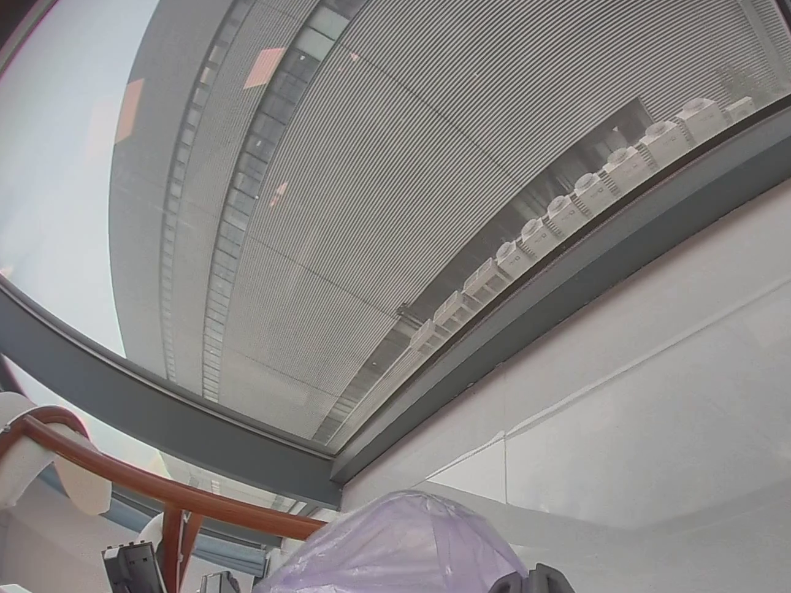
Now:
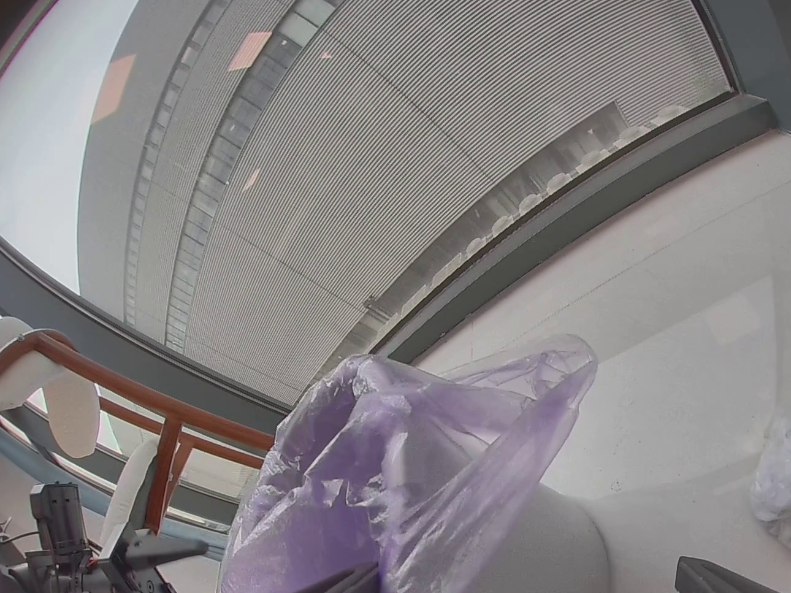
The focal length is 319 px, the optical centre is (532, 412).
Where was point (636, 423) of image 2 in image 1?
[721, 566]
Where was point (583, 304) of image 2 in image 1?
[646, 373]
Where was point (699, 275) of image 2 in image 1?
out of view
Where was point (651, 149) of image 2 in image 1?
[724, 158]
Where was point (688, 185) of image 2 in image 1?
[775, 207]
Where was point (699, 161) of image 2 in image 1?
[785, 175]
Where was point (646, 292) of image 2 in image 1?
[735, 367]
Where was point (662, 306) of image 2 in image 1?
[759, 394]
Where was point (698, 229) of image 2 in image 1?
out of view
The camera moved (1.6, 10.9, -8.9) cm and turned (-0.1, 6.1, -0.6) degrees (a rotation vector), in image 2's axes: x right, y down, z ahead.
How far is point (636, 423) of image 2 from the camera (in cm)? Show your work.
Match in image 1: (721, 566)
Lens distortion: too large to triangulate
Depth by eye ≈ 31.5 cm
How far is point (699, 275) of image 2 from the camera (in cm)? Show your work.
Match in image 1: out of view, so can't triangulate
Depth by eye ≈ 32.8 cm
